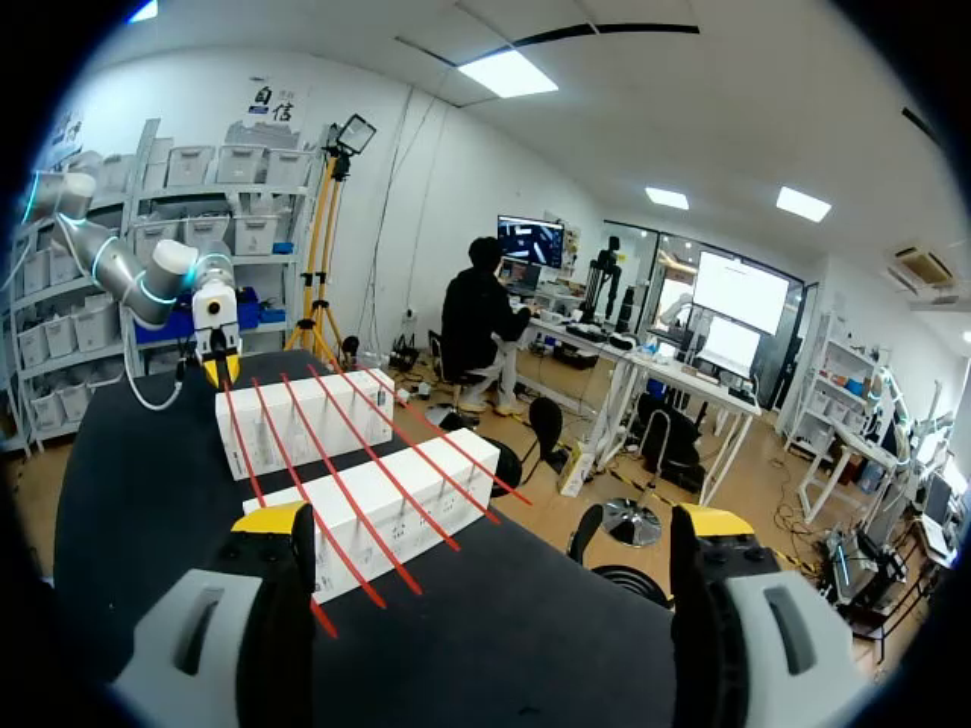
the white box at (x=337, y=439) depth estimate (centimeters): 43.6
